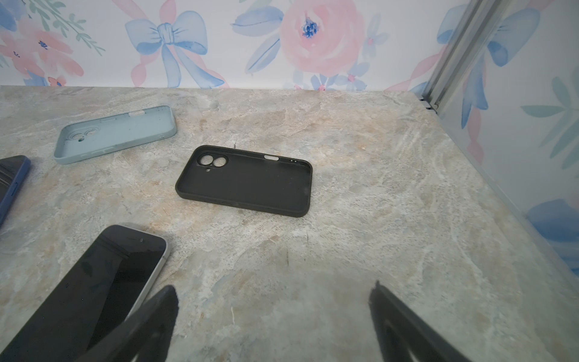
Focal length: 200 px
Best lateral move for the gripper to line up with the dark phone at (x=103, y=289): left.
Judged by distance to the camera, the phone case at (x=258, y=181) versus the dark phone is farther.
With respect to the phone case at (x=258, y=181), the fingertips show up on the right side of the frame.
